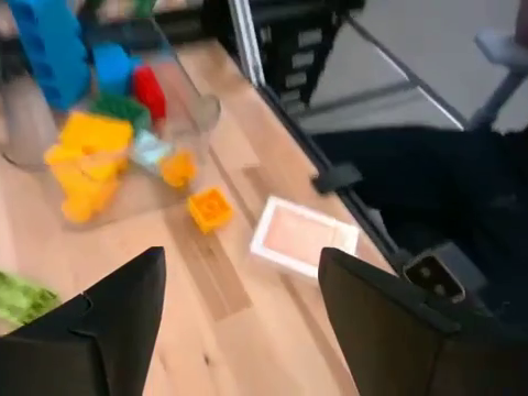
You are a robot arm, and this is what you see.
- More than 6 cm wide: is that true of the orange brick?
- nope
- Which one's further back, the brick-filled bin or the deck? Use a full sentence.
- Comparing the deck and the brick-filled bin, the more distant object is the brick-filled bin.
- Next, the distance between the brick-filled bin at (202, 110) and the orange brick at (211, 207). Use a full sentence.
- Taking depth into account, the brick-filled bin and the orange brick are 15.2 cm apart.
